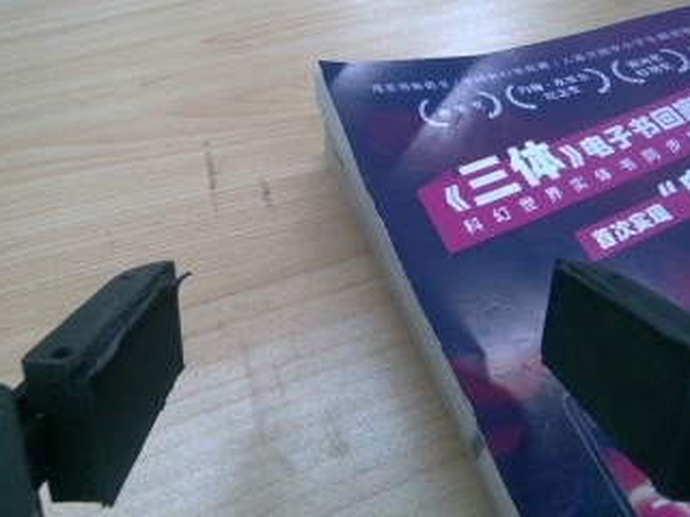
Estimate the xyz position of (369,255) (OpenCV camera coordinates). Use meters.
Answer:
(0.009, -0.001, 0.173)

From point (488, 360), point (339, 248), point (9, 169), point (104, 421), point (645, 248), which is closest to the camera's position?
point (104, 421)

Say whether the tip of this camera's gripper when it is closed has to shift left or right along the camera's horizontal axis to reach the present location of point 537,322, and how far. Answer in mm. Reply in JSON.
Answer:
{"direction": "right", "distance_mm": 47}

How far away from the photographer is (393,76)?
16.8 cm

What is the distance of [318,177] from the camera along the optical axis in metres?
0.194

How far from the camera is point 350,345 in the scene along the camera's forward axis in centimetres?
15.4

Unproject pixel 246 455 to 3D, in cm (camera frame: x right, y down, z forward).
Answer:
(-2.9, 5.8, 13.5)

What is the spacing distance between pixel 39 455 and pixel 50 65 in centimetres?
25.2

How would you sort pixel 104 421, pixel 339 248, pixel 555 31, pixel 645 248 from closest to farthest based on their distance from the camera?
pixel 104 421, pixel 645 248, pixel 339 248, pixel 555 31

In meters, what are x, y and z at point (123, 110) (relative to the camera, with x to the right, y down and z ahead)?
(-0.107, -0.071, 0.218)

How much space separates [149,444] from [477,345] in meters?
0.099

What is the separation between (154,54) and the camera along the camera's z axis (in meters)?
0.243

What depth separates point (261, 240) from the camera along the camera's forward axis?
0.177 m

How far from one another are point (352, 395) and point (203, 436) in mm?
47

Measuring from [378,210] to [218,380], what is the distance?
7.3 cm

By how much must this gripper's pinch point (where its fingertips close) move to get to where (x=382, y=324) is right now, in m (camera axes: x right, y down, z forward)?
(0.010, 0.014, 0.044)

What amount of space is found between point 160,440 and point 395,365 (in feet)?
0.248

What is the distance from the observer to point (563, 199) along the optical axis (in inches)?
5.69

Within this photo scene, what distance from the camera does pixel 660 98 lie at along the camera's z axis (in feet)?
0.559

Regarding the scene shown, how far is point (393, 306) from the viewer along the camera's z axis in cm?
16.1

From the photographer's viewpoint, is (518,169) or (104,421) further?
(518,169)

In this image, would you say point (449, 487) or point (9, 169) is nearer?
point (449, 487)

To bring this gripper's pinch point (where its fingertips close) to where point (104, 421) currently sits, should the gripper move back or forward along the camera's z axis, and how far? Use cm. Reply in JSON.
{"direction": "back", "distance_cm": 4.9}

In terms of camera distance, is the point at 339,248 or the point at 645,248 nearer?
the point at 645,248

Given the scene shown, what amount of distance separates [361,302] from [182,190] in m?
0.090

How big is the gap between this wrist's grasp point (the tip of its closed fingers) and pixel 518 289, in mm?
46

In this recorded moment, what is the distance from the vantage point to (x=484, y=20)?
0.256m
